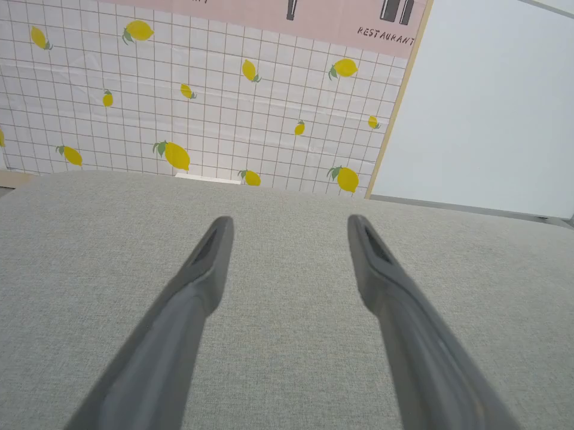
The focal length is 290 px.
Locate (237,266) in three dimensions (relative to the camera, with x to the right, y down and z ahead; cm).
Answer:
(-5.2, 5.2, 30.0)

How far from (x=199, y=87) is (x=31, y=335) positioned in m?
0.78

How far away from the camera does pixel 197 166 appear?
0.96 metres

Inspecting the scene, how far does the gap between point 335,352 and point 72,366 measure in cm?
19.3

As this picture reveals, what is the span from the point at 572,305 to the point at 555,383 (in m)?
0.15

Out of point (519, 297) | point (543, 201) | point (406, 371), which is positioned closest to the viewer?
point (406, 371)

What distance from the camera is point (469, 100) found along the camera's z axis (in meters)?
1.04

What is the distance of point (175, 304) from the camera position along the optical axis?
0.07 m

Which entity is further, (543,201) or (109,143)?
(543,201)

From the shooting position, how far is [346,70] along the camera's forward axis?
0.84 metres

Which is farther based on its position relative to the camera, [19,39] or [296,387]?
[19,39]

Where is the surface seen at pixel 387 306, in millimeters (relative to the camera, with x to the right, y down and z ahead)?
(25, 23, 75)

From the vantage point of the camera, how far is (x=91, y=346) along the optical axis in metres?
0.21

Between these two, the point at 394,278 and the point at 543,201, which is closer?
the point at 394,278

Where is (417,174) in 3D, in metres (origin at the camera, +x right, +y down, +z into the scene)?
(0.523, -0.168, 1.180)

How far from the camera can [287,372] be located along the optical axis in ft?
0.72

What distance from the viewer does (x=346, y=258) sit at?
34.2cm

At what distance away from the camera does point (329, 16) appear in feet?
2.53

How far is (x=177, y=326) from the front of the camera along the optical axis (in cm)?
6.9

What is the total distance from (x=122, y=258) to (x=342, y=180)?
0.83 meters

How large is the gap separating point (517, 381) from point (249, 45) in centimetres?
87.5

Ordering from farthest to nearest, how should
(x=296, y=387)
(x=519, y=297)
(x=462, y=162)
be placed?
(x=462, y=162)
(x=519, y=297)
(x=296, y=387)

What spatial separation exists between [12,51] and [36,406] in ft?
3.31
